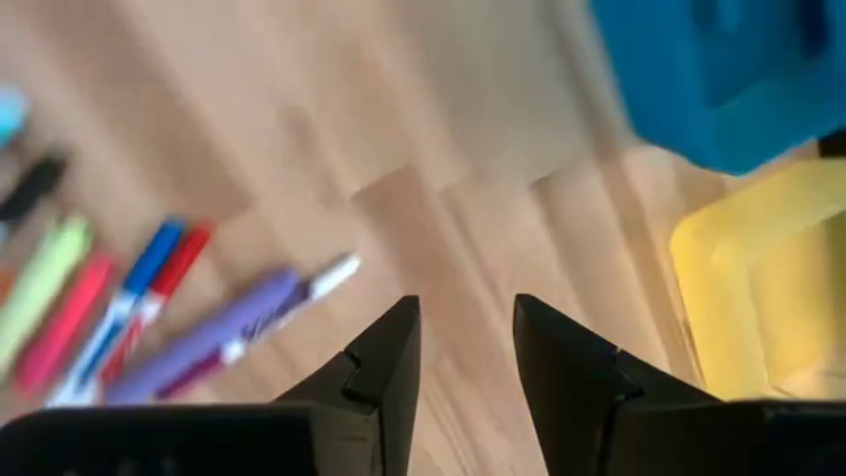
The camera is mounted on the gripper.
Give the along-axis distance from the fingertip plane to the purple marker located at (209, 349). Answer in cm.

roughly 10.4 centimeters

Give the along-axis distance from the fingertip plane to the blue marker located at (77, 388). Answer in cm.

roughly 9.4 centimeters

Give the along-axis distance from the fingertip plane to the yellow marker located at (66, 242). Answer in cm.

roughly 9.7 centimeters

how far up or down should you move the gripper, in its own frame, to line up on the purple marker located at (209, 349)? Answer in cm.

8.5 centimeters down

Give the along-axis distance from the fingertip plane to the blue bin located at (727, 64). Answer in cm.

roughly 17.8 centimeters

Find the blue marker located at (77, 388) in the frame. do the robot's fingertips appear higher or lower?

higher

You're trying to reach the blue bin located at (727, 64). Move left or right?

right

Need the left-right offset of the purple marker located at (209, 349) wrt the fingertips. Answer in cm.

13.2 centimeters left

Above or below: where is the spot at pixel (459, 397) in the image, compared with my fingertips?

below

